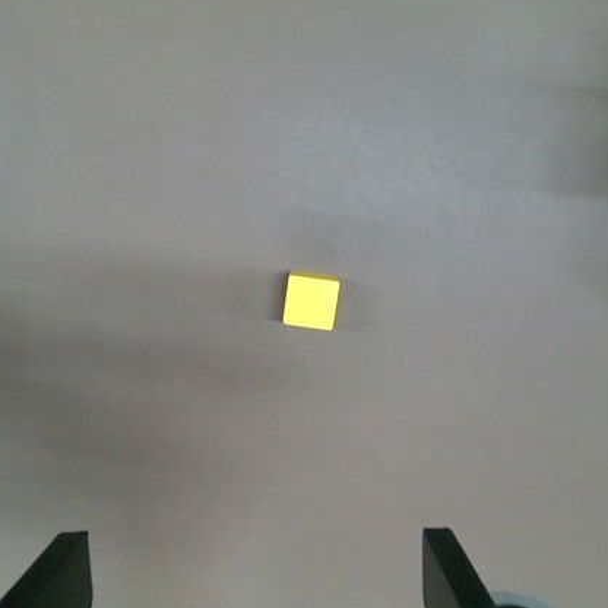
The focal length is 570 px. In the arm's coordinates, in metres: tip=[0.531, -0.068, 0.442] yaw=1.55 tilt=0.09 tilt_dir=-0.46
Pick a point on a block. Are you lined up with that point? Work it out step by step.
Block: pixel (310, 300)
Where the gripper would land: (294, 315)
Offset right in the picture ≈ 0.015 m
Offset up in the picture ≈ 0.014 m
Picture right, in the arm's axes = (cos(yaw), sin(yaw)) = (cos(1.55), sin(1.55)) = (0.021, 1.000)
Picture up, in the arm's axes = (-sin(yaw), cos(yaw)) = (-1.000, 0.021)
Move = offset right × picture right + offset up × picture up = 0.015 × (0.021, 1.000) + 0.014 × (-1.000, 0.021) = (-0.014, 0.015) m
New position = tip + move = (0.531, -0.068) + (-0.014, 0.015) = (0.517, -0.053) m
Distance to move = √((-0.014)² + 0.015²) = 0.021 m
Lined up (within 0.02 m)? 0.021 ≥ 0.02, so no
